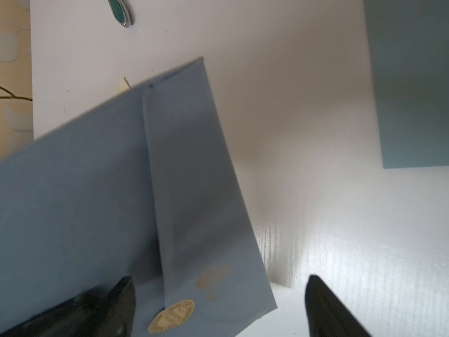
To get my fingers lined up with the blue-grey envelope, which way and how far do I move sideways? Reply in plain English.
About 5.7 centimetres to the left.
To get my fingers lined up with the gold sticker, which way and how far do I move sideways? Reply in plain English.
About 2.6 centimetres to the left.
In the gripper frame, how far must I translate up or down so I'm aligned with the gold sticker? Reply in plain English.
Moving 4.9 centimetres down aligns it.
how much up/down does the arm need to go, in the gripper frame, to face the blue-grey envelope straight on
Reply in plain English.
That's 4.2 centimetres up, gripper frame.
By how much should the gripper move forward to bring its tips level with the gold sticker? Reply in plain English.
2.2 centimetres or so.
